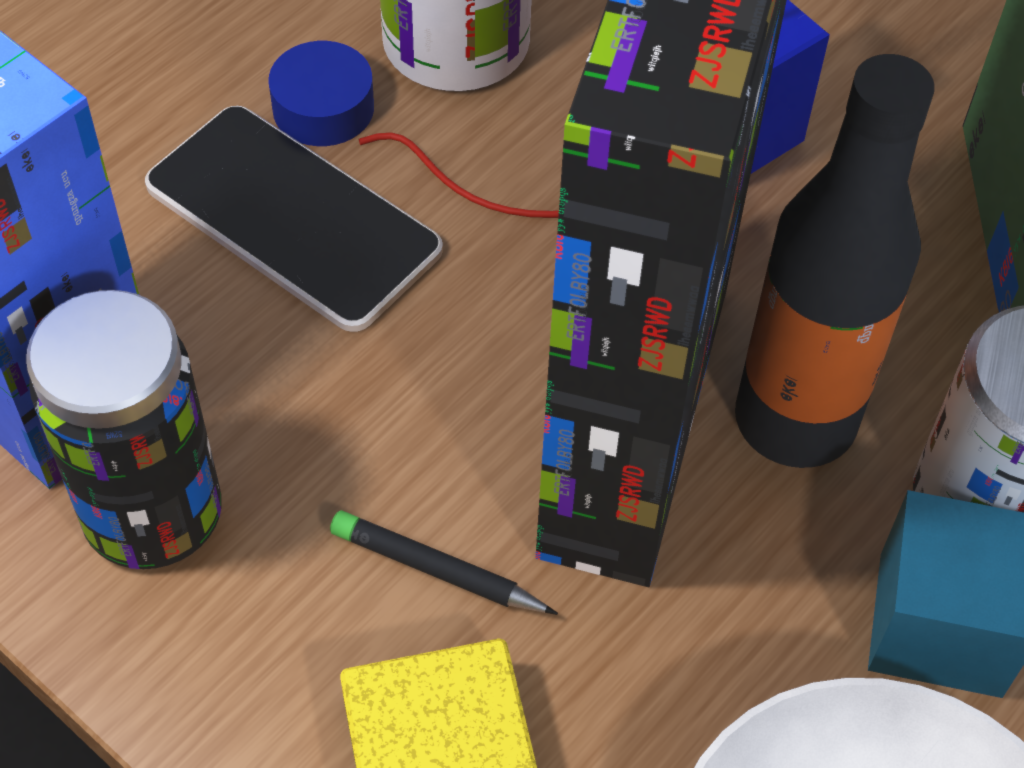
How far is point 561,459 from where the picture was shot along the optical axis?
2.355ft

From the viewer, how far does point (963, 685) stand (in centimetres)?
76.2

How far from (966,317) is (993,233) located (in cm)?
4.7

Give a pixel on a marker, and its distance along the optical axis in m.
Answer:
[434,562], 0.782 m

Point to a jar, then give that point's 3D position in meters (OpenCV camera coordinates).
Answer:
[125,427], at (-0.153, 0.017, 0.692)

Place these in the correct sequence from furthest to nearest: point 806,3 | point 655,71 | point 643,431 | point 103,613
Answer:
1. point 806,3
2. point 103,613
3. point 643,431
4. point 655,71

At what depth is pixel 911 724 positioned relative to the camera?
0.72 m

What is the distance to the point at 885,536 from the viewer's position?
0.81 meters

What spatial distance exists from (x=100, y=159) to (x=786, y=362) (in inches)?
11.94

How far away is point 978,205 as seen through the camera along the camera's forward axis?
91.4 centimetres

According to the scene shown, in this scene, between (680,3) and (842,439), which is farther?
(842,439)

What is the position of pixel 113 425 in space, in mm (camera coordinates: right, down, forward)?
(-157, 16, 687)

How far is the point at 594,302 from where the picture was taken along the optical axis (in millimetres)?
623

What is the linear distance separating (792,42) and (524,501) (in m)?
0.27

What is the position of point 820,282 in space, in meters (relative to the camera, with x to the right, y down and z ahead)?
(0.126, -0.041, 0.711)

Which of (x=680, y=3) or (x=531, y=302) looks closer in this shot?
(x=680, y=3)

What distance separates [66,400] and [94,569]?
0.14 meters

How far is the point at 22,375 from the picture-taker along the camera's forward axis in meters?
0.74

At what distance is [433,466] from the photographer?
0.82 meters
